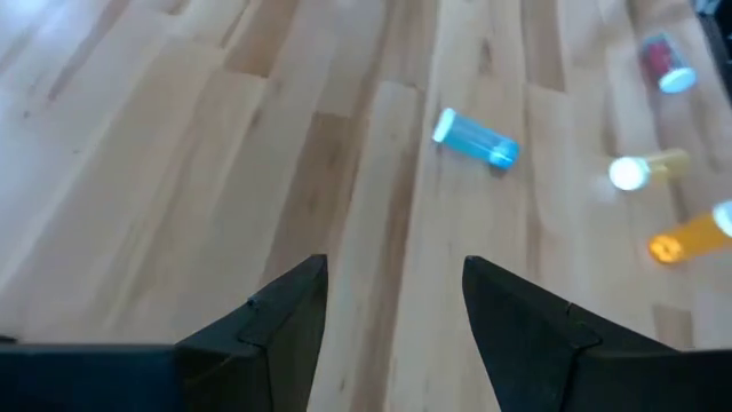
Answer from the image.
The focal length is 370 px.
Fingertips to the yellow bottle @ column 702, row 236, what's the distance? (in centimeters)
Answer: about 26.0 cm
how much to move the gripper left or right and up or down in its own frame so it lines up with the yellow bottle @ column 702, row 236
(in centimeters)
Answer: 21.8 cm right and 4.7 cm down
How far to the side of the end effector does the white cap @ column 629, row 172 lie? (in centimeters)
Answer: 20.0 cm right
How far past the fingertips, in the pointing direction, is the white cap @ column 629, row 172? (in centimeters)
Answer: about 19.3 cm
